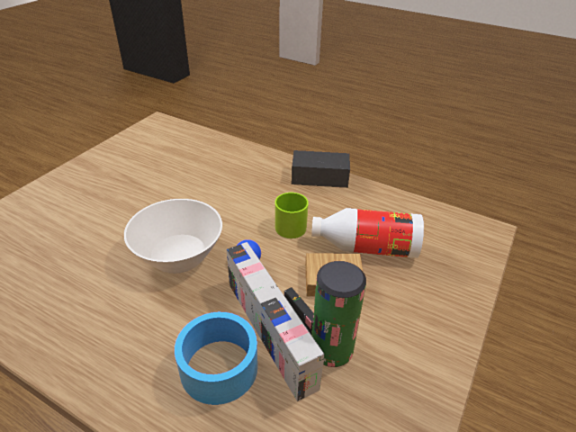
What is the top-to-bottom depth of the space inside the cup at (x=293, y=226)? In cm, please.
5 centimeters.
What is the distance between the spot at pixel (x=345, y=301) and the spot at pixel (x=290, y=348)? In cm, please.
8 centimeters.
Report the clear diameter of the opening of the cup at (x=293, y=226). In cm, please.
5 centimeters.
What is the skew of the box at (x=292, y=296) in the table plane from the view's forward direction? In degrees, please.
34°.
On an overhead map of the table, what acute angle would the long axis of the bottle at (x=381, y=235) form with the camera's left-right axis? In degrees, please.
7°.
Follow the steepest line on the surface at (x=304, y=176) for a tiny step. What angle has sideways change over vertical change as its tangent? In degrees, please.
0°.
